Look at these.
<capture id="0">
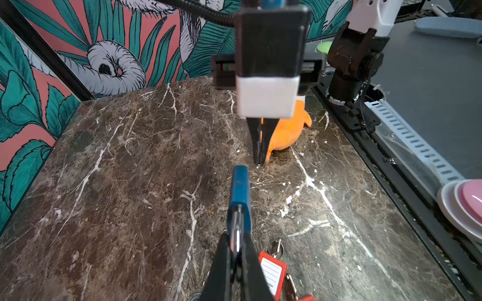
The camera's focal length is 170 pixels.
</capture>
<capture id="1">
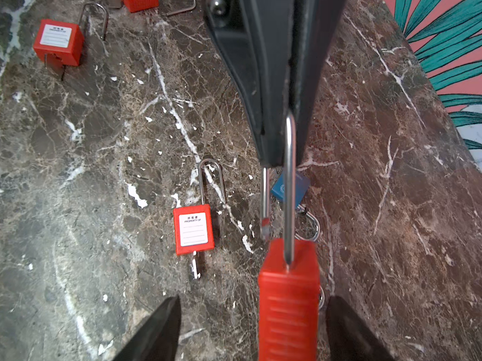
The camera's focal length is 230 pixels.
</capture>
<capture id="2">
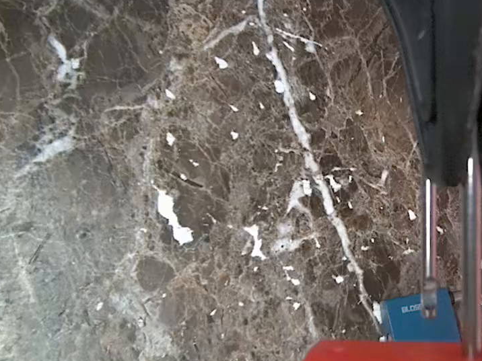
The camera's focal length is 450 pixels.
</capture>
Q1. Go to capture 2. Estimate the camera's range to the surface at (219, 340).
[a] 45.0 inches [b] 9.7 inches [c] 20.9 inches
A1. b

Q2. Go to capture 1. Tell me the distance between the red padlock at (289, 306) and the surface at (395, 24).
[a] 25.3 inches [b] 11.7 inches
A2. a

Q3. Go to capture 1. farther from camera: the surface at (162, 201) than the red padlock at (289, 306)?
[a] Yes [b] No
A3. a

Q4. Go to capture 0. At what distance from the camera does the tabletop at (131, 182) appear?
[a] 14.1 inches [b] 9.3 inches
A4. a

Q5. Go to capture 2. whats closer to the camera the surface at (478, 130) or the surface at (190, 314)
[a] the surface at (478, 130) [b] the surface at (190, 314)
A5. a

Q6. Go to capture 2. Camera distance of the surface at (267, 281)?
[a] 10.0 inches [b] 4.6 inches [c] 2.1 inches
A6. a

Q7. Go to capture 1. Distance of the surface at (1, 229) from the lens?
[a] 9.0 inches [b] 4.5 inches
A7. a

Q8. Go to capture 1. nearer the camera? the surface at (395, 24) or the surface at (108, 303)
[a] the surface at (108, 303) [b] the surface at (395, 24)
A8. a

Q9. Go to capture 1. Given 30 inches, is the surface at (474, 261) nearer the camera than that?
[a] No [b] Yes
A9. b

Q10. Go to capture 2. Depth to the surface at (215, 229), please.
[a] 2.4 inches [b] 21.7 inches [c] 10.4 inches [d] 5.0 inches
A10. c

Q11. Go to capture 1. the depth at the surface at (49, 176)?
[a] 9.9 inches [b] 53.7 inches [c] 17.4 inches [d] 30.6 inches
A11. a

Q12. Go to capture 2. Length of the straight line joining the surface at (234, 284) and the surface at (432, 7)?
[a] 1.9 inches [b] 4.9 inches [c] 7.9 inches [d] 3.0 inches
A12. c

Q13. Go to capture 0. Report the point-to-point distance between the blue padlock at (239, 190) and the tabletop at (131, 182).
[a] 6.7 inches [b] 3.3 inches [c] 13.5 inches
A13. c

